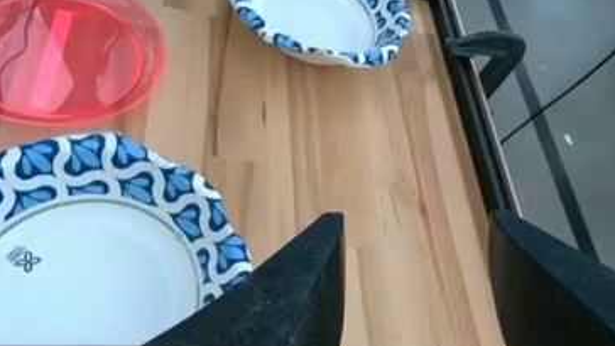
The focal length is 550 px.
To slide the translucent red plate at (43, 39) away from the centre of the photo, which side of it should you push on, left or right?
right
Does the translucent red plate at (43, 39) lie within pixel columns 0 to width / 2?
yes
